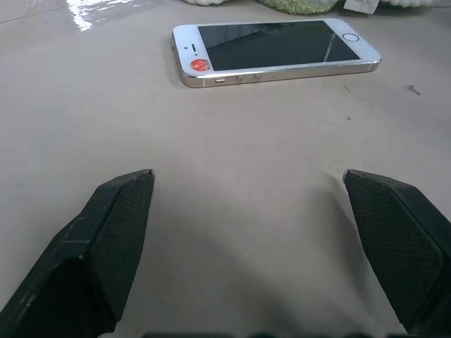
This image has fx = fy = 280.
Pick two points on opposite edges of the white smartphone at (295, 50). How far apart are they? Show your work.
Real size ~ 12.5 cm
Opposite edges: (175, 56), (374, 47)
Apparent size = sqrt((374 - 175)**2 + (56 - 47)**2) = 199 px
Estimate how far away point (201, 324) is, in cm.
8.0
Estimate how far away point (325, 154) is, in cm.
12.4
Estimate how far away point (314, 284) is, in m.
0.09
